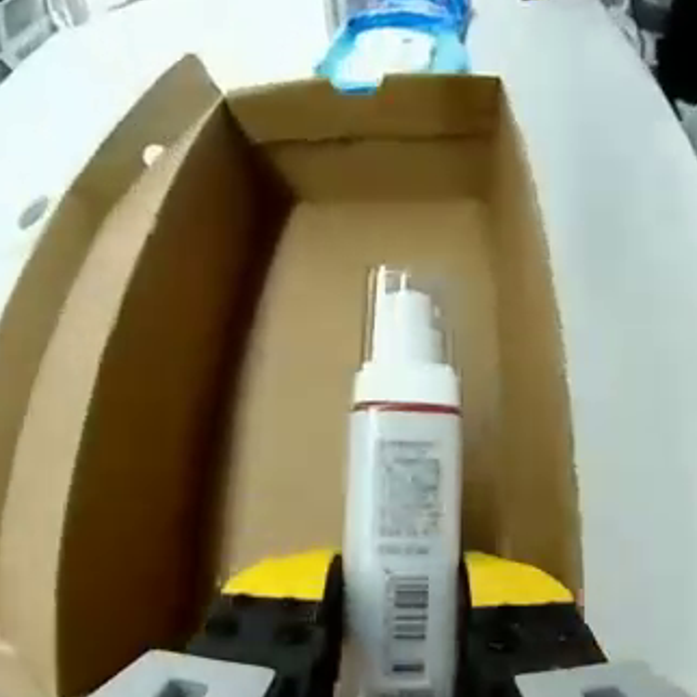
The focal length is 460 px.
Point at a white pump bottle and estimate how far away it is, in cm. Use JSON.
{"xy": [405, 490], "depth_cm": 10.2}
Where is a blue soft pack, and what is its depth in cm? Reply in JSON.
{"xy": [399, 18], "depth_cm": 36.9}
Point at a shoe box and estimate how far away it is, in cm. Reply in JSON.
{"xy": [117, 425], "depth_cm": 14.7}
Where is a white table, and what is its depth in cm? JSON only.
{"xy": [637, 208], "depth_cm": 28.7}
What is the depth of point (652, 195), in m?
0.294
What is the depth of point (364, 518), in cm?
9.9
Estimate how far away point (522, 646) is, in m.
0.065
